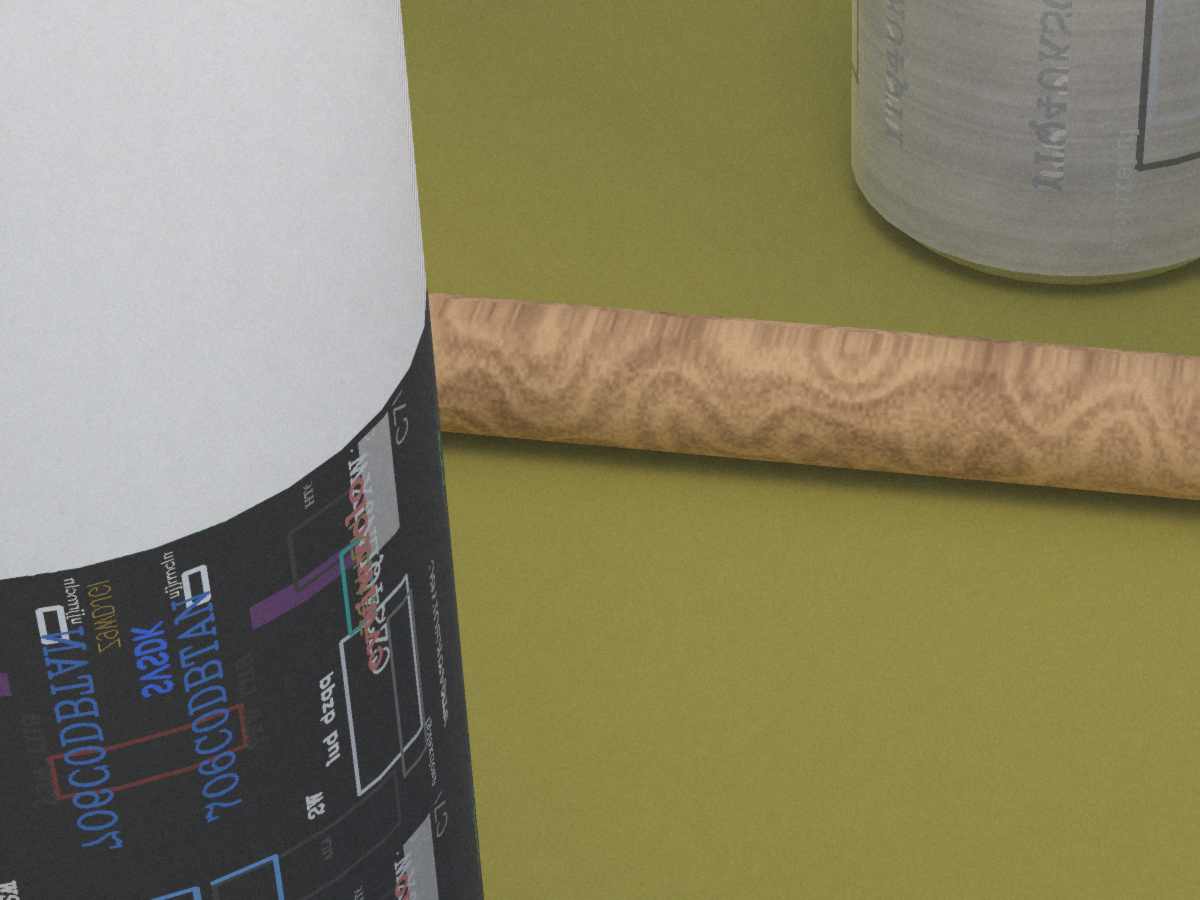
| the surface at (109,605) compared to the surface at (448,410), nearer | the surface at (109,605) |
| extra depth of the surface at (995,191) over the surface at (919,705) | 8.0 cm |
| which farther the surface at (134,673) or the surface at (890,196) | the surface at (890,196) |
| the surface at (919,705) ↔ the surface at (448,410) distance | 10.6 cm |
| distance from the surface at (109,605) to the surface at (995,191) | 31.8 cm |
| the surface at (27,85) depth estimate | 27.8 cm |
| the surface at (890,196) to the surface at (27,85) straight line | 35.8 cm |
